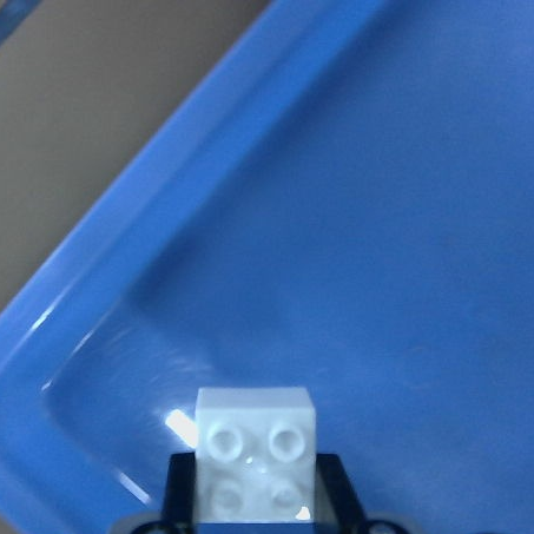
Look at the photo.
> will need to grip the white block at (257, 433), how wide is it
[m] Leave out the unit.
0.032
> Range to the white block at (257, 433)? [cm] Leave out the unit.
14.6
